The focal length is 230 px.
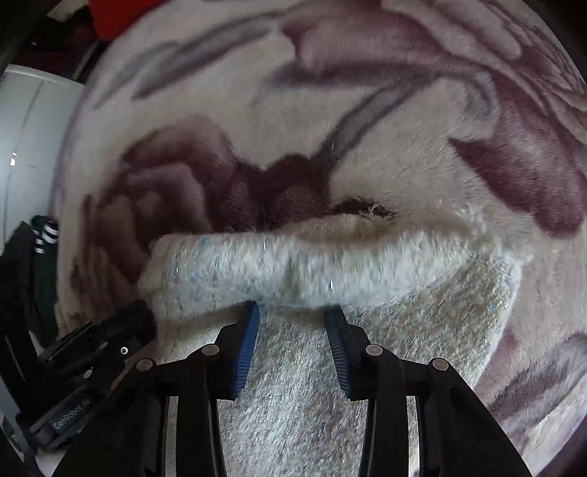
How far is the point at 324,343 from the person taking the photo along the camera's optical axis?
11.6 cm

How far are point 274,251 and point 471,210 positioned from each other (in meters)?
0.111

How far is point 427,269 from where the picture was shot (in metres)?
0.105

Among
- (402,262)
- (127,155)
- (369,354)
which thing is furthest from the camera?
(127,155)

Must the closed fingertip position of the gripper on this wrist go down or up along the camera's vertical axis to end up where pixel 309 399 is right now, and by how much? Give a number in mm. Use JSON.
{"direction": "down", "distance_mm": 54}

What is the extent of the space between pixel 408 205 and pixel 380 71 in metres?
0.088

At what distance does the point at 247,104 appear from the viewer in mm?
126

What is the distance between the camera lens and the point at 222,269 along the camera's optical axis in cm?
10.1

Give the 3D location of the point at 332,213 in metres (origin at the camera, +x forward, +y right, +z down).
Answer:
(0.120, 0.015, -0.018)

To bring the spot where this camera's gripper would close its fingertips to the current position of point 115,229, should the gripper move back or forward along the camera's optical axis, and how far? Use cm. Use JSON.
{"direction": "forward", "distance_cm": 3.4}

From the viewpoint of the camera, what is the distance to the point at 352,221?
11.4cm

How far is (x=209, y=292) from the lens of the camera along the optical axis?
0.352 feet

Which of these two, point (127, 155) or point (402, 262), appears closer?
point (402, 262)

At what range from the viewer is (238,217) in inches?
5.23

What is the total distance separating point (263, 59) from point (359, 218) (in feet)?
0.438

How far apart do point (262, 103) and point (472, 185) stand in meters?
0.138

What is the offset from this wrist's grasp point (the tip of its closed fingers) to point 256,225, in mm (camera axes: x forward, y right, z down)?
(1, -29, -49)

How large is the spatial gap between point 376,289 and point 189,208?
129mm

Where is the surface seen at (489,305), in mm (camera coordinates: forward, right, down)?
(99, 109, 35)

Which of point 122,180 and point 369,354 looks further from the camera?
point 122,180

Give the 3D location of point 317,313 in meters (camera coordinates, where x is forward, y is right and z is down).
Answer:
(0.116, 0.007, 0.035)

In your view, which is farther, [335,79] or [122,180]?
[122,180]

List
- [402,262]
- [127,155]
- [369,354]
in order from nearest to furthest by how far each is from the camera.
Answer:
[369,354], [402,262], [127,155]

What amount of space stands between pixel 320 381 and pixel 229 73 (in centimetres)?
21.8

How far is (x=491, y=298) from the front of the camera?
0.098 m

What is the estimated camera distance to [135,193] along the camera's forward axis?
152 millimetres

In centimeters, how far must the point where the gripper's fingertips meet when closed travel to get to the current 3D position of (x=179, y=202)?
11.4
